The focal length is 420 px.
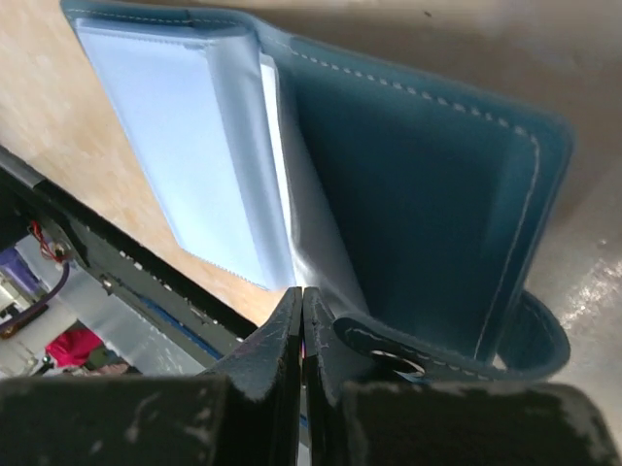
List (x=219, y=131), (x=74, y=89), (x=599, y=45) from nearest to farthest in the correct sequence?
(x=599, y=45) < (x=219, y=131) < (x=74, y=89)

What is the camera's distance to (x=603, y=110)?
71 millimetres

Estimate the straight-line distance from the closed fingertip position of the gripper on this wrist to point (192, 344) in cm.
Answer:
24.5

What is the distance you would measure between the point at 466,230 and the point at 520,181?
1.8cm

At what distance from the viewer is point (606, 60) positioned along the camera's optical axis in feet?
0.218

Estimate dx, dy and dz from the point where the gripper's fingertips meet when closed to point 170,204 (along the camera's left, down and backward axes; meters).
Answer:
(0.054, -0.033, -0.021)

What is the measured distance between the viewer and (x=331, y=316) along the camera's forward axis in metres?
0.112

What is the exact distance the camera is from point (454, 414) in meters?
0.031

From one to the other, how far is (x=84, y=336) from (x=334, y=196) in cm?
298.3

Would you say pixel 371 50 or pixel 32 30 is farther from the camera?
pixel 32 30

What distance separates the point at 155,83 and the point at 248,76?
0.109ft

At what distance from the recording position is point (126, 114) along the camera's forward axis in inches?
5.65

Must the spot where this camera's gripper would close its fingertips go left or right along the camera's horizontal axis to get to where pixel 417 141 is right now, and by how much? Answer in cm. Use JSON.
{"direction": "right", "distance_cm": 2.6}

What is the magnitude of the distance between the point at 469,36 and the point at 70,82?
0.612 ft

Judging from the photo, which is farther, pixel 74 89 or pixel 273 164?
pixel 74 89

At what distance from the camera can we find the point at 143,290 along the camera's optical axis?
1.190 ft

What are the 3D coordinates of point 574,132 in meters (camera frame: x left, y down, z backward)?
(-0.049, -0.018, -0.076)

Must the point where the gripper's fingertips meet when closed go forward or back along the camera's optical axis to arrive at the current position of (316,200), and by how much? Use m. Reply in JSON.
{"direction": "back", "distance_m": 0.030}

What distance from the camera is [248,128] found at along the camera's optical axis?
11.7 cm

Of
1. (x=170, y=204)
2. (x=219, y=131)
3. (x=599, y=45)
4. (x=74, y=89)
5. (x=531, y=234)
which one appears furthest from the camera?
(x=74, y=89)

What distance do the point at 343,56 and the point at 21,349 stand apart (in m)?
1.010

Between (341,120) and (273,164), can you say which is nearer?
(341,120)

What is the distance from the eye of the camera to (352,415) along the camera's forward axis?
0.107 ft

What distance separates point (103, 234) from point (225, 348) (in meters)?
0.137

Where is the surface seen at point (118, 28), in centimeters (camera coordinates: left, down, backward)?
(5.4, -5.7, -11.7)

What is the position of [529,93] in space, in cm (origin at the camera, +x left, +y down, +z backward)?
(-4.0, -2.6, -7.7)

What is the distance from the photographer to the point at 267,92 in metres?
0.109
